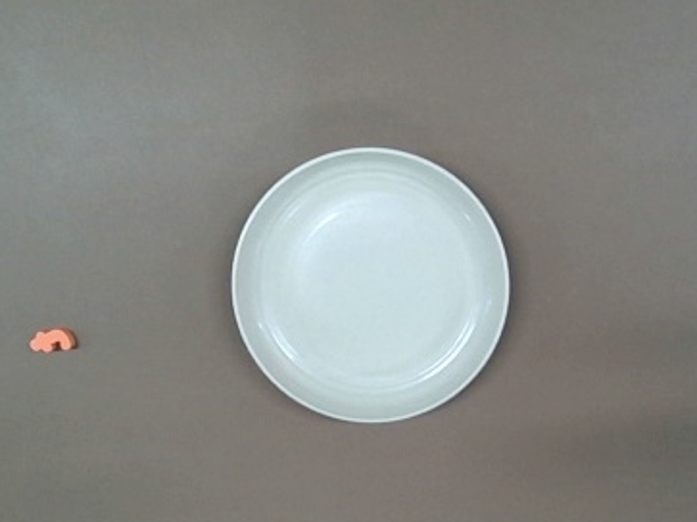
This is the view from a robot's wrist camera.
Along the camera's viewing axis, pixel (315, 486) is 57.8 cm out.
Seen from the camera, pixel (120, 181) lies at a depth of 56.8 cm.
Seen from the camera, pixel (505, 0) lies at a depth of 53.2 cm.
The camera is separated from pixel (73, 137) by 56.7 cm.
